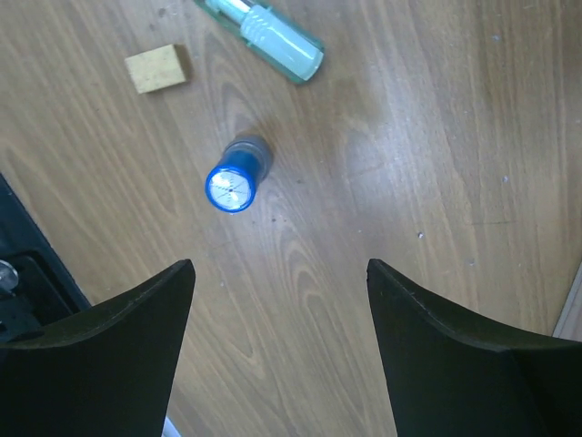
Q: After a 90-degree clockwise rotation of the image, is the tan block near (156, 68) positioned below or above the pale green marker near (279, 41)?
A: above
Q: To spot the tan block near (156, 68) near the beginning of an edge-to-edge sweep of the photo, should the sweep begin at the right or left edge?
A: left
